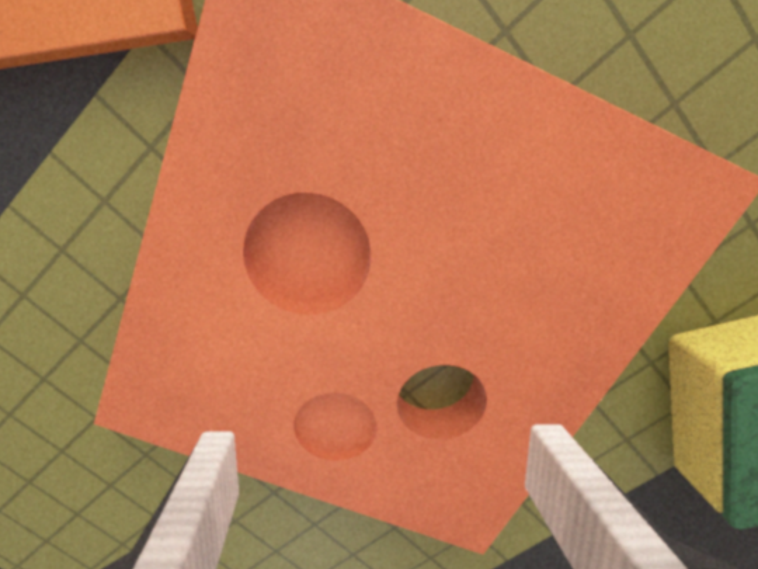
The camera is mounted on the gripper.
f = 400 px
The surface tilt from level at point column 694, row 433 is 90°.
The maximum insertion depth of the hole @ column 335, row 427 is 0.4 centimetres.
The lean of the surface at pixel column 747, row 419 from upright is 90°.
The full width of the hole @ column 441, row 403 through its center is 3.6 centimetres.
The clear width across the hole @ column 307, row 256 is 4.6 centimetres.
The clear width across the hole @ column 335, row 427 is 3.5 centimetres.
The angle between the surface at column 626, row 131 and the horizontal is 0°.
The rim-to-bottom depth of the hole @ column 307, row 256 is 1.1 centimetres.
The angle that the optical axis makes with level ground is 68°.
